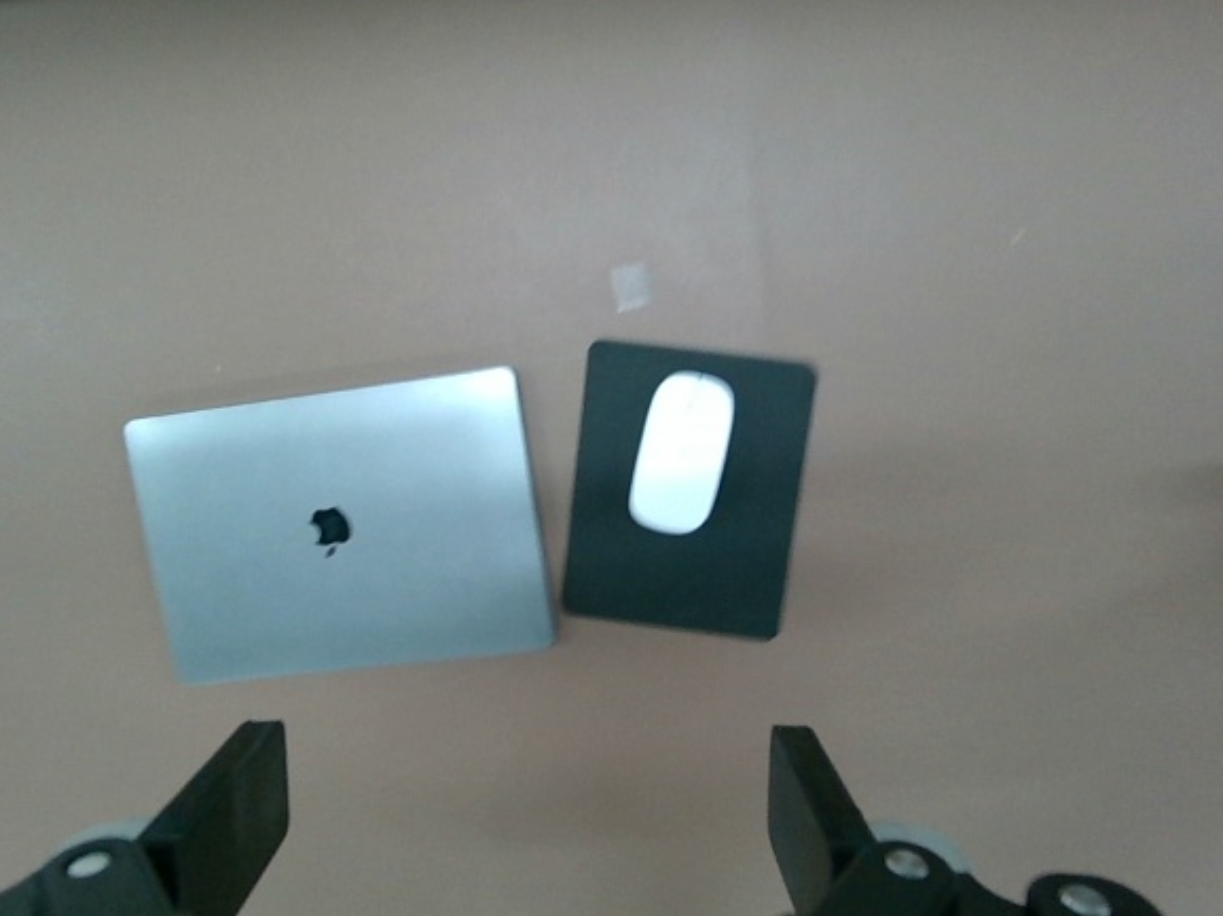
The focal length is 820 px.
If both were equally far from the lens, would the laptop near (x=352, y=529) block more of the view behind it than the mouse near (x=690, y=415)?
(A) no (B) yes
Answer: B
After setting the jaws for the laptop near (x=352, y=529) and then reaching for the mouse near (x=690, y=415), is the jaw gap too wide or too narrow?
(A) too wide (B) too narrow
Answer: A
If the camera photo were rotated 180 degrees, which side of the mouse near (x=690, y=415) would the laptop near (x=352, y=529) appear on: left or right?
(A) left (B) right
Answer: B
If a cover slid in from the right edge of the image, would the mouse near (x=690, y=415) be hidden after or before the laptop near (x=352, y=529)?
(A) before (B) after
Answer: A
